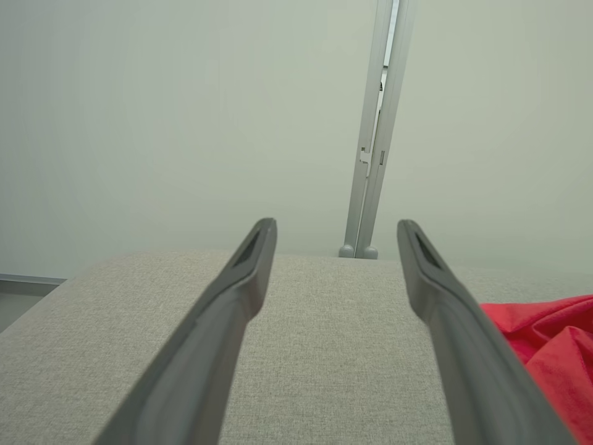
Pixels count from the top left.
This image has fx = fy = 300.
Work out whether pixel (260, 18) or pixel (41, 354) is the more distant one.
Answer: Pixel (260, 18).
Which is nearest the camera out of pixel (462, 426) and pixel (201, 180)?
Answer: Pixel (462, 426).
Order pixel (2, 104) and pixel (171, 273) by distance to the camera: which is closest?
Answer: Pixel (171, 273).
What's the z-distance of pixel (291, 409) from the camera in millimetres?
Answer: 252 mm.
